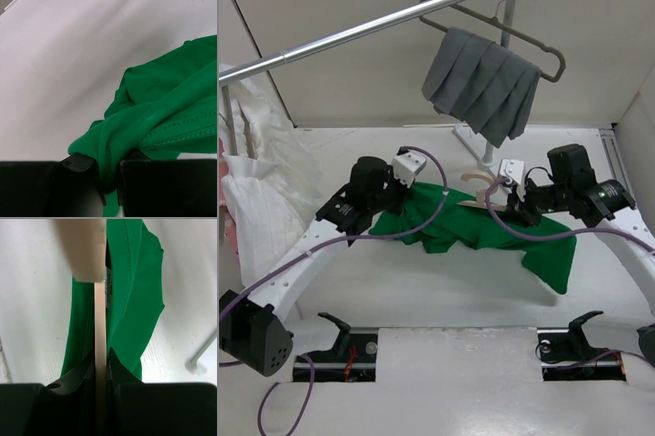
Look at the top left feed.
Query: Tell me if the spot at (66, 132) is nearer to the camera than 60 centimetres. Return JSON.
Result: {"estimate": true}
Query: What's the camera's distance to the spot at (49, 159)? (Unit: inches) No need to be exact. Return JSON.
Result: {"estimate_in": 14}
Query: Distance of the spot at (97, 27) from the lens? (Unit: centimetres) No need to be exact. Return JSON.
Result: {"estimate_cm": 38}
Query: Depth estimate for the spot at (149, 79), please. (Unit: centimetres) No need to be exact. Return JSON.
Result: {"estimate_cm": 30}
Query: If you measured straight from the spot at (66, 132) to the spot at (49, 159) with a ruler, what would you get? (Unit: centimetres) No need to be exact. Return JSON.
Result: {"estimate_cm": 6}
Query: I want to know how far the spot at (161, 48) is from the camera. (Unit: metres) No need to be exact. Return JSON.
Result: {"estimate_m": 0.35}
